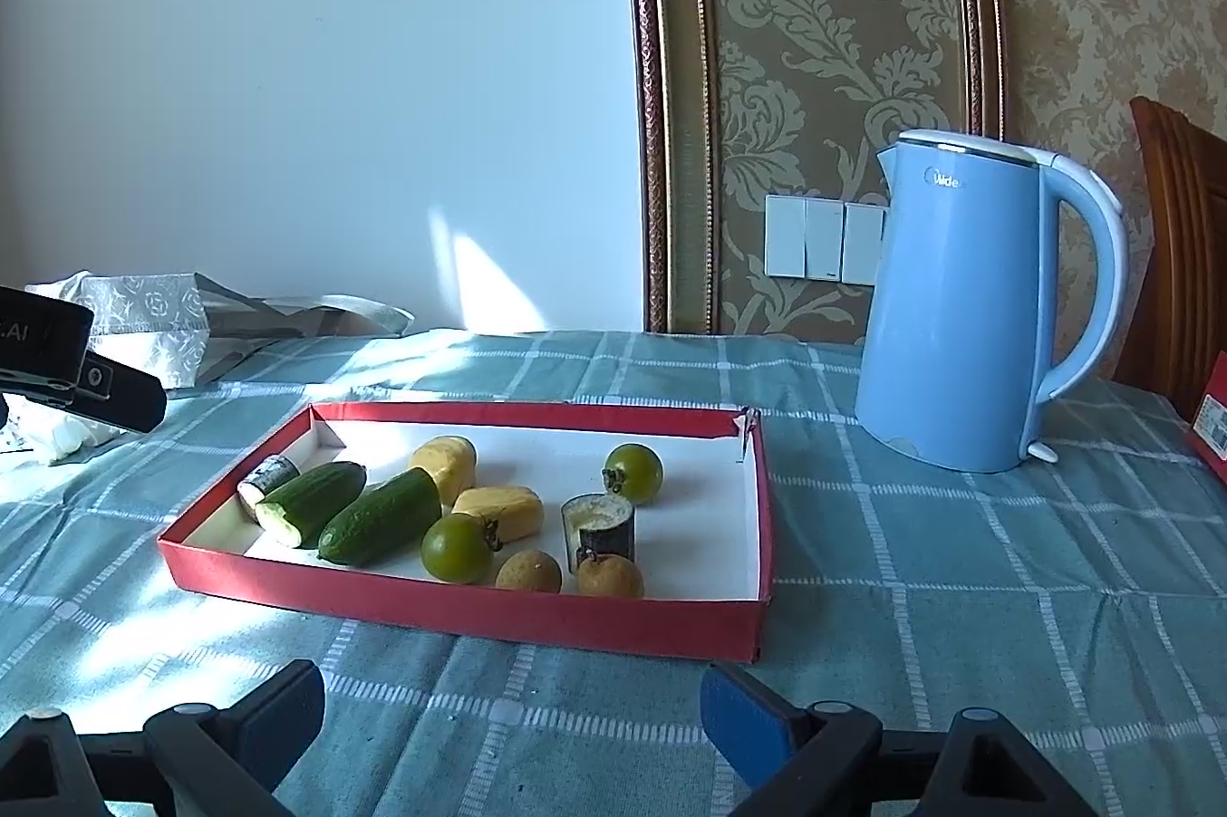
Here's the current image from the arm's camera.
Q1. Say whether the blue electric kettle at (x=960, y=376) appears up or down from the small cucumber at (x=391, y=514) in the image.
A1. up

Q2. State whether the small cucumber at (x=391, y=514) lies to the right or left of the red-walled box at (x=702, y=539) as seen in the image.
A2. left

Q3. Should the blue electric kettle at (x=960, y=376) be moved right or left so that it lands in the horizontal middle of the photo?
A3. left

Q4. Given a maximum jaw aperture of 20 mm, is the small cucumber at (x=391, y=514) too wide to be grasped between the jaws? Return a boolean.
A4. true

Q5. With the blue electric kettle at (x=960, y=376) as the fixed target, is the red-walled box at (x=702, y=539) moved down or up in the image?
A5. up

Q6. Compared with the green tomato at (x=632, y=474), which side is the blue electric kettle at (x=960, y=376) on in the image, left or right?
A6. right

